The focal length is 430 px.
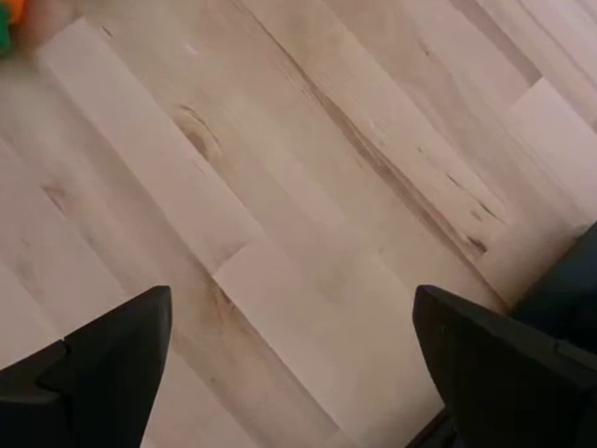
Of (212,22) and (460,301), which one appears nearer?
(460,301)

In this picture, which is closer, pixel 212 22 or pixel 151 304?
pixel 151 304

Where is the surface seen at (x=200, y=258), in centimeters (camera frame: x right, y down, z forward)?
(-6.3, 2.2, 26.6)

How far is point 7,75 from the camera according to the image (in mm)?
260

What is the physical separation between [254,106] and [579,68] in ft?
0.823

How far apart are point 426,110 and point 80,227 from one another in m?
0.248

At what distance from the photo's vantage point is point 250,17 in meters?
0.295

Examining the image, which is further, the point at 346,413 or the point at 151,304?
the point at 346,413

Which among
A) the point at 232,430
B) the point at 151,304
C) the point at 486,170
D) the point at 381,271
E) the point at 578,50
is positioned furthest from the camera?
the point at 578,50

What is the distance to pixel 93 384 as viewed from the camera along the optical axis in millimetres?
62

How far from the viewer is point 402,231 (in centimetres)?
29.5

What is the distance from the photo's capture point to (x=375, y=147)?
0.985 feet

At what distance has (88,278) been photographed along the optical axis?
25.2cm

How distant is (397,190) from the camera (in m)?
0.299

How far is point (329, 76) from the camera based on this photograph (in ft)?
0.987

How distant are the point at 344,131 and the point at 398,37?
0.084 m

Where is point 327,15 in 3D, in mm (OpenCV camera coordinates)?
(20, -149, 307)

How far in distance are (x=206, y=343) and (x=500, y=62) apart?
0.960ft

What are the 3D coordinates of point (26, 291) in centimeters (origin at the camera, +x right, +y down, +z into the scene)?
(-16.6, 4.1, 24.4)

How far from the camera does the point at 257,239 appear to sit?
0.275m

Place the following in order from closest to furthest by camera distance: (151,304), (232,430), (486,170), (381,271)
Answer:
1. (151,304)
2. (232,430)
3. (381,271)
4. (486,170)

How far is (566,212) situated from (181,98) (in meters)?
0.283

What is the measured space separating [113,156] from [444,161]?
22.6 cm
